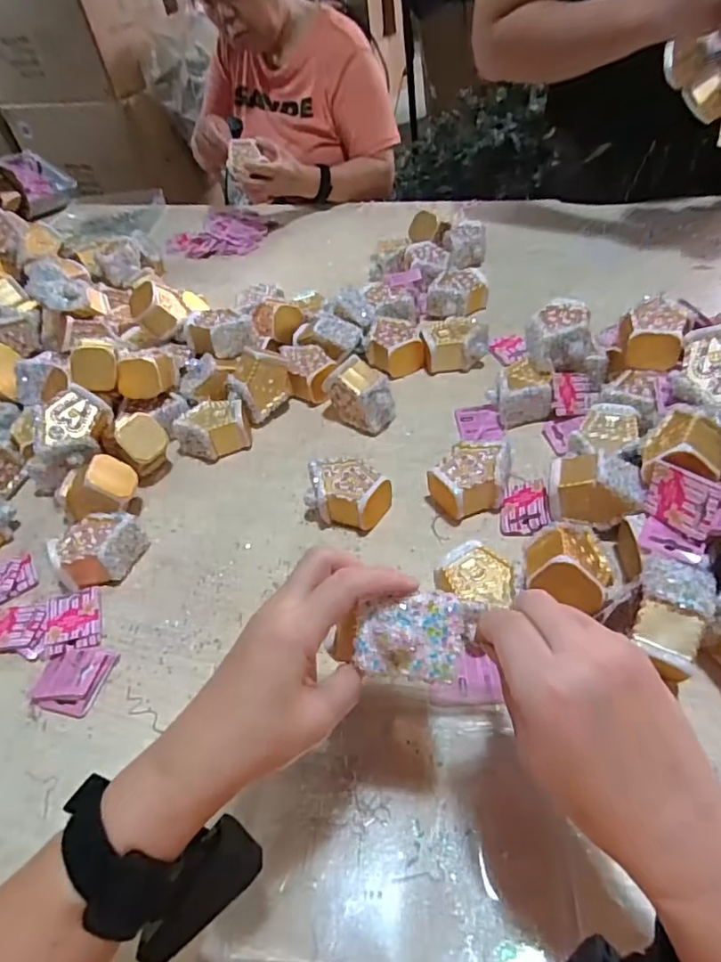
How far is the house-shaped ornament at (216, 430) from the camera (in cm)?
66.6
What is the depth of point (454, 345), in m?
0.695
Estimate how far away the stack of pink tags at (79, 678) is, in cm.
49.1
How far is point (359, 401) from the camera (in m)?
0.634
